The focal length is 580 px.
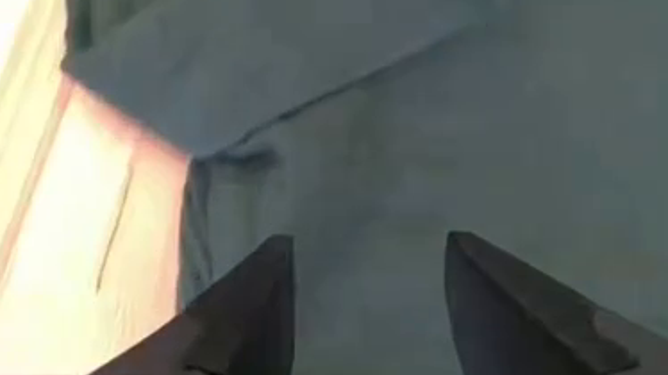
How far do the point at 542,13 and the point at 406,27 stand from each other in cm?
5.0

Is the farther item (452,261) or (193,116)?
(193,116)

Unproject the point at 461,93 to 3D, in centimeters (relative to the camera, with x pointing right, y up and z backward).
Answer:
(4.1, 3.0, -18.6)

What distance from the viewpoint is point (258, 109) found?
175 millimetres

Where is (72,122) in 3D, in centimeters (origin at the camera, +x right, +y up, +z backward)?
(-8.4, 2.1, -18.2)

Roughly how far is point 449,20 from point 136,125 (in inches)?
4.17

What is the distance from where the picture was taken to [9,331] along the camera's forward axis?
0.554ft

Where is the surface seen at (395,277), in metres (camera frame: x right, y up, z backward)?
(0.018, -0.026, -0.171)

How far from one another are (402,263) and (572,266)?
0.05 metres

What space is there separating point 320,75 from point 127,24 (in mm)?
63

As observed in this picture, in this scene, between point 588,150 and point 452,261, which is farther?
point 588,150

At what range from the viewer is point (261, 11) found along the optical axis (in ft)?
0.57

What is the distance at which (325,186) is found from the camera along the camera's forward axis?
17.4cm

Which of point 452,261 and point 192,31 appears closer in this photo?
point 452,261

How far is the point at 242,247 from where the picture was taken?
0.560ft

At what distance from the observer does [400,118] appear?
0.598 ft

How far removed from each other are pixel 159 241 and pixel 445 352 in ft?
0.30

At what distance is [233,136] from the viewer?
6.87 inches

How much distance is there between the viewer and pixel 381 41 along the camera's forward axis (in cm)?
18.1

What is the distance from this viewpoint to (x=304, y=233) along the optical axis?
17.0cm

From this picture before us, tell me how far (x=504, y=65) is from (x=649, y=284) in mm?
82
